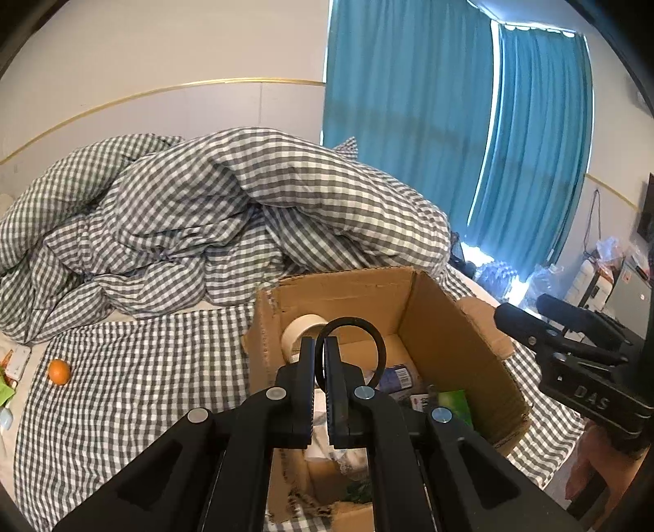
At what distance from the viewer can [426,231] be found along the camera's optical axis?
1.266ft

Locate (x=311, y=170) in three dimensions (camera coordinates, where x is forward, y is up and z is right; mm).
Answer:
(343, 159, -9)

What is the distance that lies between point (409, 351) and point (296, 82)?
4.243 feet

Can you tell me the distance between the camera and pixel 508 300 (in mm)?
1594

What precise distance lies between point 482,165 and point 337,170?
217.8cm

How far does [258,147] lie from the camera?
34.4 centimetres

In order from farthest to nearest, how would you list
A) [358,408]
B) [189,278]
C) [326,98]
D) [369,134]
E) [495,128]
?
[495,128], [369,134], [326,98], [189,278], [358,408]

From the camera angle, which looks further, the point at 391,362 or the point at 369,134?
the point at 369,134

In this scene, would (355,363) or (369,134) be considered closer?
(355,363)

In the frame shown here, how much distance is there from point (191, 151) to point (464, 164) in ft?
6.851

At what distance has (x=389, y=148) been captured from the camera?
1434mm

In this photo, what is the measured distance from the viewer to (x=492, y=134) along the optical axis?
1529mm

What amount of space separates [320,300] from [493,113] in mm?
2367

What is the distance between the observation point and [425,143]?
1.487 metres

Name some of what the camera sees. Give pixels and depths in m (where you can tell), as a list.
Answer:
- checked sheet (143,389): 0.322 m
- orange (59,371)
- black ring (368,348)

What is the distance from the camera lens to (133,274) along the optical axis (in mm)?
449

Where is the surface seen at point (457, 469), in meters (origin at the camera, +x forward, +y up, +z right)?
(0.042, -0.046, 0.034)

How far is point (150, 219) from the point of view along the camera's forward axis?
1.216 feet
